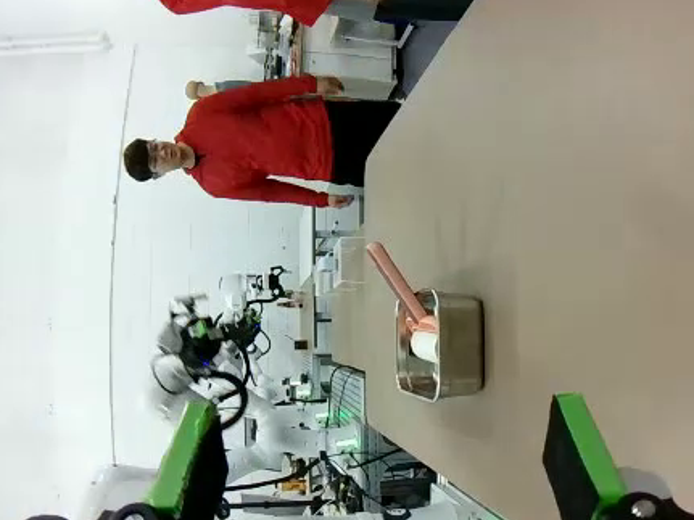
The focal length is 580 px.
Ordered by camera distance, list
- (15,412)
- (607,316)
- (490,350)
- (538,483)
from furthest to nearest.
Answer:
(15,412), (490,350), (538,483), (607,316)

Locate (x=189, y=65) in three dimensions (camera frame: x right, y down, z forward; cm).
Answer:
(-152.8, -184.7, 525.0)

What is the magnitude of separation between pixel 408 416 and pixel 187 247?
441.9 cm

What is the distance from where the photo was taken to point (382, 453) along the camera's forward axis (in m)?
2.072

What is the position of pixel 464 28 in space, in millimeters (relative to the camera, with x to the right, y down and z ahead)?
(144, -292, 686)

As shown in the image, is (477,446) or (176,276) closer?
(477,446)

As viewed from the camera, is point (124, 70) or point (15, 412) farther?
point (124, 70)

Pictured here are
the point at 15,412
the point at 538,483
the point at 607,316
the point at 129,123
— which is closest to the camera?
the point at 607,316

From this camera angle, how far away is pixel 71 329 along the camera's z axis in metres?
4.707

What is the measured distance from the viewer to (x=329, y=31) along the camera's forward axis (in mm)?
4382

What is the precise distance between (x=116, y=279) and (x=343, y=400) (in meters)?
3.027

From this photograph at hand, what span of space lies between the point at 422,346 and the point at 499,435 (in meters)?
0.165

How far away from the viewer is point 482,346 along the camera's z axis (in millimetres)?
612

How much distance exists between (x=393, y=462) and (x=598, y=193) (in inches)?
72.65

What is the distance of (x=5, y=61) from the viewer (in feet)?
15.810

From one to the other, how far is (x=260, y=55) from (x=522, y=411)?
496.5cm

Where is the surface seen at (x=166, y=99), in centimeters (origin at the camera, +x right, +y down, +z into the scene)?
(-169.9, -149.1, 515.6)

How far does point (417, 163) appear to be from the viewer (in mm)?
886

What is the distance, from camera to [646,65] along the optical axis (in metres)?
0.340

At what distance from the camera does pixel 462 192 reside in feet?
2.275

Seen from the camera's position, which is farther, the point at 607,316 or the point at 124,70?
the point at 124,70

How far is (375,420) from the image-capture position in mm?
1135

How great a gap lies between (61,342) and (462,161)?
484.0cm
